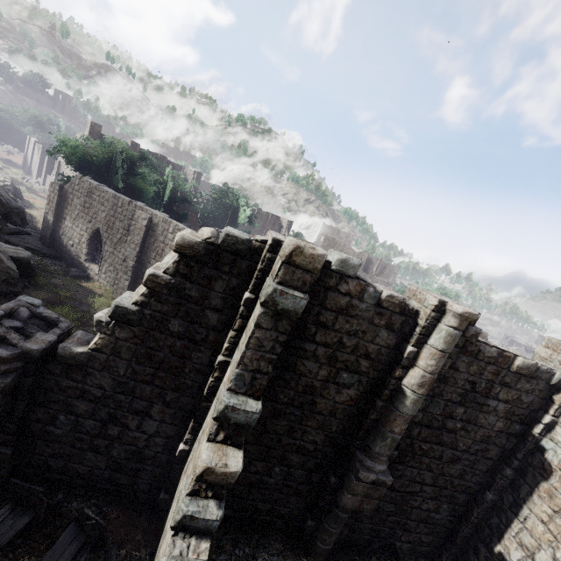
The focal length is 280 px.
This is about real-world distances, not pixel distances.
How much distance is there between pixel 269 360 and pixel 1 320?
19.8 feet

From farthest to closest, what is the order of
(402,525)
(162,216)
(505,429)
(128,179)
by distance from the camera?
(128,179) > (162,216) > (402,525) > (505,429)

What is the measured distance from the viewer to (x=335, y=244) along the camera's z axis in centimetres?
7475

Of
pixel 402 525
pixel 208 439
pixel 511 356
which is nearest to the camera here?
pixel 208 439

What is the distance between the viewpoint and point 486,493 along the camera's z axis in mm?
8633

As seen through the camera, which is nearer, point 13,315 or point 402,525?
point 13,315

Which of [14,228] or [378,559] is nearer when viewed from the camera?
[378,559]

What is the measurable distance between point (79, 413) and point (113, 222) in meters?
16.3

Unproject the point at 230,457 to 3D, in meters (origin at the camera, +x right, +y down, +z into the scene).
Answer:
(-0.95, 3.40, 5.41)

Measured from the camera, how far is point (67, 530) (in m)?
6.25

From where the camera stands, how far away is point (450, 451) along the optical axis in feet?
27.4

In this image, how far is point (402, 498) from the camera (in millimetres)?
8656

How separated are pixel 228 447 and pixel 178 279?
3651 mm

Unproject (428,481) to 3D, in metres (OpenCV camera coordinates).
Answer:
(4.51, 6.15, 8.57)

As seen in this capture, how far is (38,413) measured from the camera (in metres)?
6.79

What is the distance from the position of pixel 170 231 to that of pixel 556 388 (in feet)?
61.6

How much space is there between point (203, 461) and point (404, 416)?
4.97 metres

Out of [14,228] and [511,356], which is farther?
[14,228]

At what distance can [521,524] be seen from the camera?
7.82 meters

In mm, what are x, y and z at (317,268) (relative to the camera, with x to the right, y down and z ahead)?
(719, -228, 5410)

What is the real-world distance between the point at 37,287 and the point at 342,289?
18799 millimetres

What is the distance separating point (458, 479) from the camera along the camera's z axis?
8664 millimetres

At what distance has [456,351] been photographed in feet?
23.5
